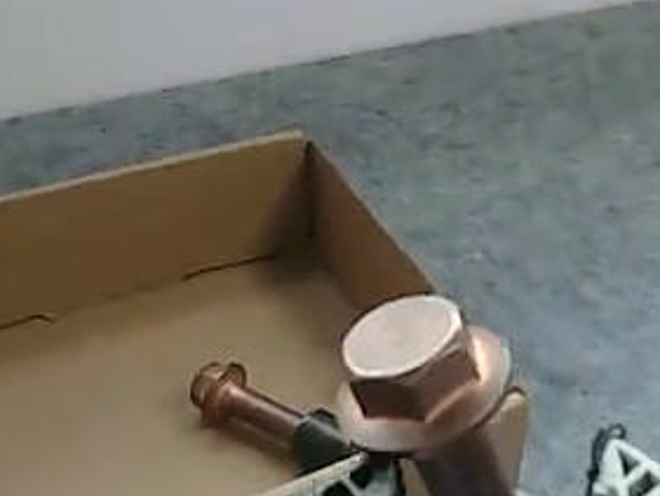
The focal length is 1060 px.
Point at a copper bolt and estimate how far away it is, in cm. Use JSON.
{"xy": [224, 398], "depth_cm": 33.1}
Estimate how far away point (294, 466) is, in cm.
32.9
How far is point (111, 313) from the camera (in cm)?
37.4
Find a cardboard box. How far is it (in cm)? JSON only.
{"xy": [36, 327], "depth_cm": 36.6}
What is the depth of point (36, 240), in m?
0.350
